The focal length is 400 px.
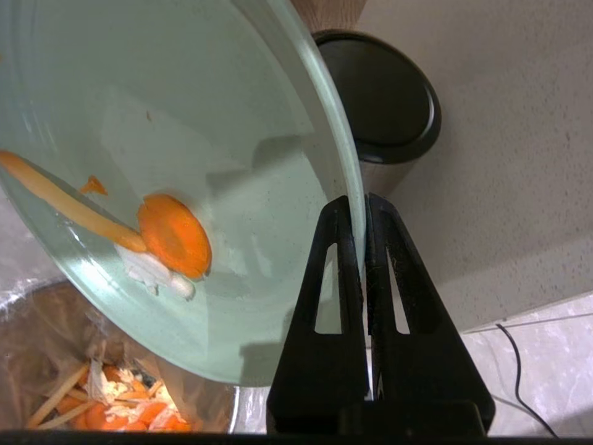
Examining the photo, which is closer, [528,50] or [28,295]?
[28,295]

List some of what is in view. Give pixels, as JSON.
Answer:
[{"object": "carrot slice", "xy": [174, 234]}]

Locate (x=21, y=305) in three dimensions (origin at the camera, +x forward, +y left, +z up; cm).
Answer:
(31.1, 20.5, -6.2)

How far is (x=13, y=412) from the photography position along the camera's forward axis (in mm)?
349

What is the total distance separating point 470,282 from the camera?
48.8 cm

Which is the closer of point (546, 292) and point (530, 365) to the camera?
point (546, 292)

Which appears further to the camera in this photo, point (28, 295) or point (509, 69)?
point (509, 69)

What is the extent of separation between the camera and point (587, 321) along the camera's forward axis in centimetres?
83.0

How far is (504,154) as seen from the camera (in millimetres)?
428

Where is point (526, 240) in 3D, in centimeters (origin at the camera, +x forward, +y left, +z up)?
(40.3, -24.3, -1.9)

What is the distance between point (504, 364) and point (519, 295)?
39.4 cm

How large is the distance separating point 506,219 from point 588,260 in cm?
10.1

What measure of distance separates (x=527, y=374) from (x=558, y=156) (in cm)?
54.4

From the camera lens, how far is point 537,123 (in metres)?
0.385

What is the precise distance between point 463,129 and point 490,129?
47mm

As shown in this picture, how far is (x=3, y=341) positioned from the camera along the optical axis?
31.2 cm

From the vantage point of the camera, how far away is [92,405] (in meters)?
0.456

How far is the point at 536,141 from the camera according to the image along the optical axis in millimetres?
387
